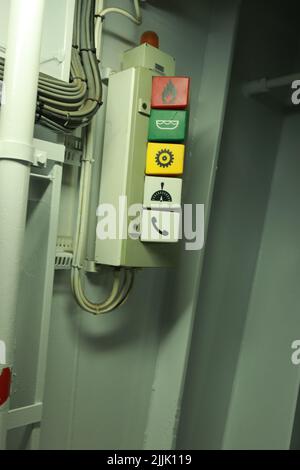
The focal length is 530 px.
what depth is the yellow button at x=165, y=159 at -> 1.57 m
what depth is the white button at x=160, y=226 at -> 1.60 m
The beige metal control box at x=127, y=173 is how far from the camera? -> 1.57 m
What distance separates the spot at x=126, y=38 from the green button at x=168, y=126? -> 0.39 m
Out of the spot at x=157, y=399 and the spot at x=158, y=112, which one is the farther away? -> The spot at x=157, y=399
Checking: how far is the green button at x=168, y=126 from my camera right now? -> 1.57 m
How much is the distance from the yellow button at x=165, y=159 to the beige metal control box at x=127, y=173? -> 0.12 m
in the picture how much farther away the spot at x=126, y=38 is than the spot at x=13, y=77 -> 0.45 m
